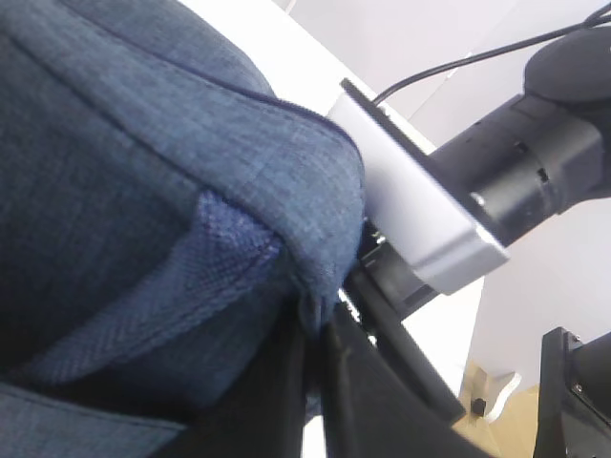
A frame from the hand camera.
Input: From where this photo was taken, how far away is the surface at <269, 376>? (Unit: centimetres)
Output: Approximately 8.3 cm.
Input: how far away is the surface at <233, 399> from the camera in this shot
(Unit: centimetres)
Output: Approximately 7.5 cm.
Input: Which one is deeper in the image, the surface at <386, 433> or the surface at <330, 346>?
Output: The surface at <330, 346>.
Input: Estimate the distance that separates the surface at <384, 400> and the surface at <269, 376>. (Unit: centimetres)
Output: Approximately 2.0 cm.
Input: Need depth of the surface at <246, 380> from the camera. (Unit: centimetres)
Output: Approximately 8.2 cm.
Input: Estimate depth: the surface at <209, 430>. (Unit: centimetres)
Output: Approximately 6.7 cm.
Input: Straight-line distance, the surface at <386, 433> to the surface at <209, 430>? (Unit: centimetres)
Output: Approximately 2.5 cm.
